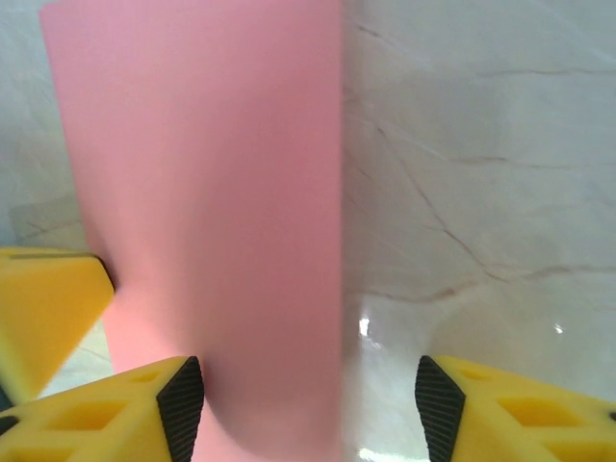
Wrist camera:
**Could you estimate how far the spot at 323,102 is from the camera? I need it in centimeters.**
Looking through the camera, the spot at 323,102 is about 8.7 centimeters away.

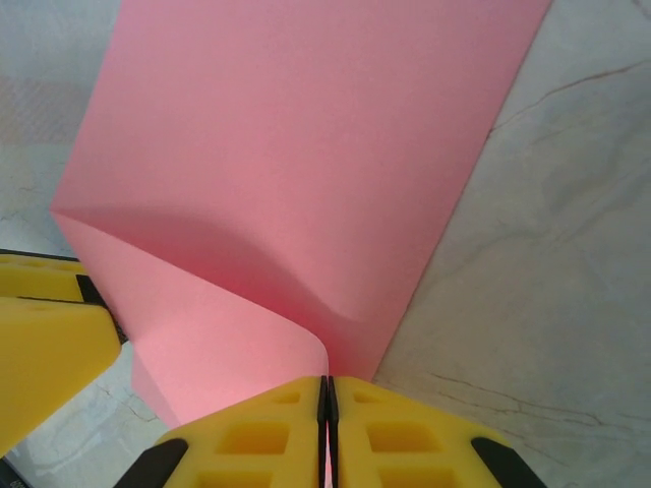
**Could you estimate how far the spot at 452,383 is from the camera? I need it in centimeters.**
Looking through the camera, the spot at 452,383 is about 8.6 centimeters away.

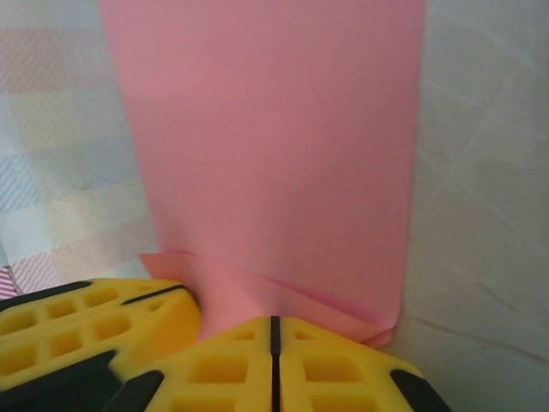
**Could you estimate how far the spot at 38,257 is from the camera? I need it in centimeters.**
Looking through the camera, the spot at 38,257 is about 32.8 centimeters away.

